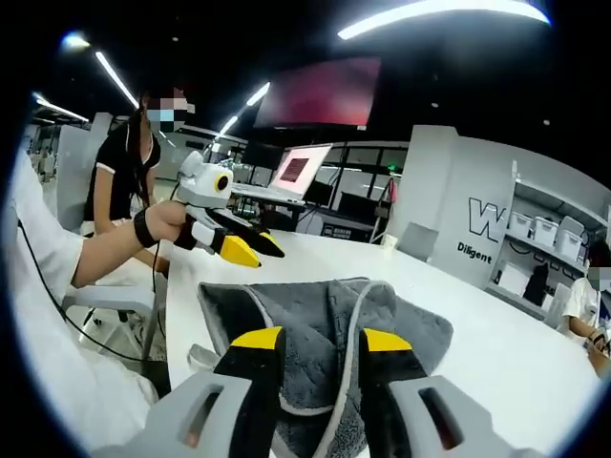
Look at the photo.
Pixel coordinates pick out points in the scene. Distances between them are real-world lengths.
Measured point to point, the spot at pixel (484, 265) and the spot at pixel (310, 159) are 2.55 m apart.
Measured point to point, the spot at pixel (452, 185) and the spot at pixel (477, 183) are 0.39 m apart.
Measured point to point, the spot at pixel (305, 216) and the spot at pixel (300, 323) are 2.46 m apart.
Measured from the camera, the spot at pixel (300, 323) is 0.18 m away.
